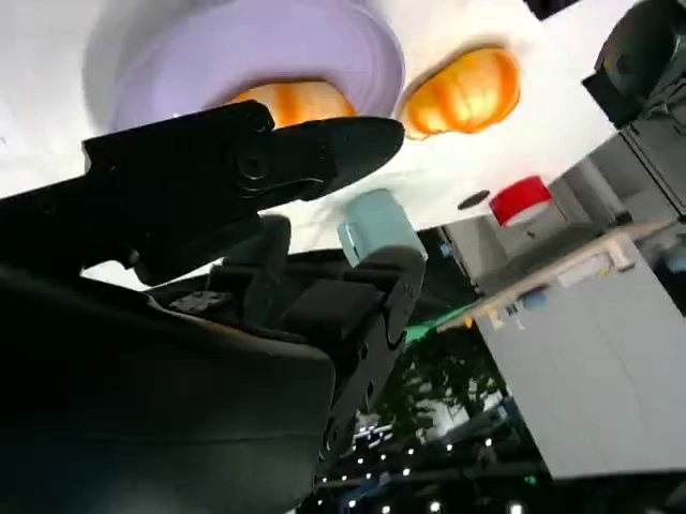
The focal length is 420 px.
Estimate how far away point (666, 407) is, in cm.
218.4
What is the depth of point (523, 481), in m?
3.84
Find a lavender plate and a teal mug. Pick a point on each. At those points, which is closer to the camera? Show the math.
Lavender plate: at (215, 55), depth: about 24.0 cm
Teal mug: at (375, 225), depth: about 49.0 cm
Comparison: 24.0 < 49.0
Answer: lavender plate
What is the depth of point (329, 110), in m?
0.28
